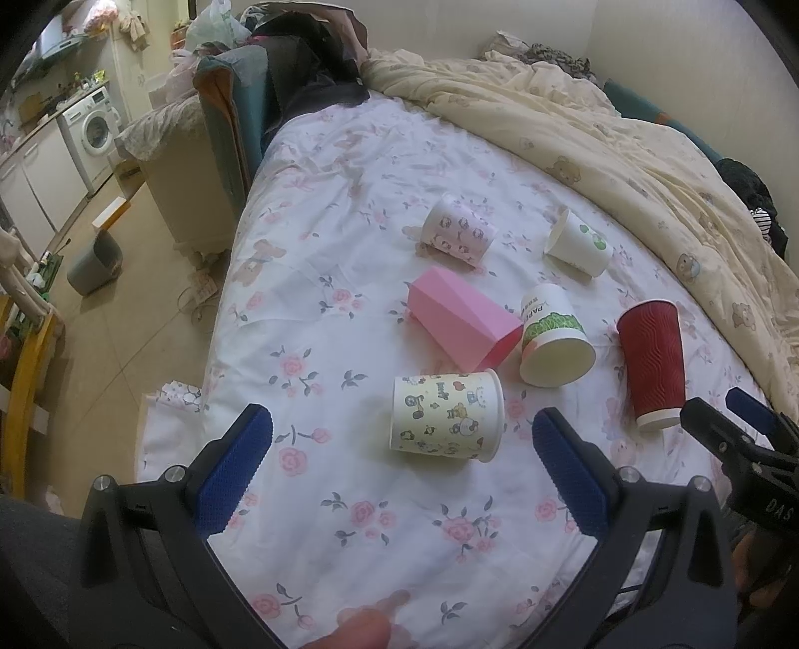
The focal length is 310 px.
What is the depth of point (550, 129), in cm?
47.4
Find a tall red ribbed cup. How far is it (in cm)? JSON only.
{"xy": [647, 327], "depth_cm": 24.9}
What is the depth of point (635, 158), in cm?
54.0
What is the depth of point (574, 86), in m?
0.809
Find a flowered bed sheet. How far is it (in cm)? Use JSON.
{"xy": [467, 553], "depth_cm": 17.4}
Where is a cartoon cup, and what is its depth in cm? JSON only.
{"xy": [450, 415], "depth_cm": 18.6}
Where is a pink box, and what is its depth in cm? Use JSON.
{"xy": [478, 334], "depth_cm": 22.7}
